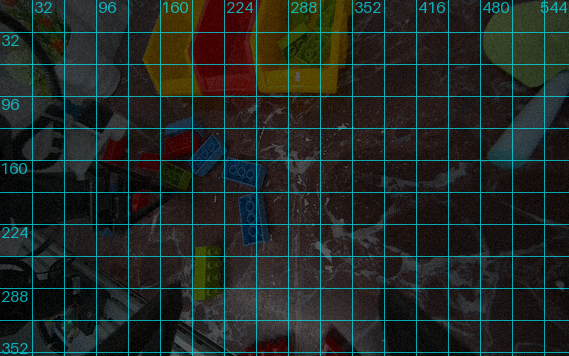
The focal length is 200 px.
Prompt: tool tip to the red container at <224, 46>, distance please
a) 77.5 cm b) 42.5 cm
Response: b

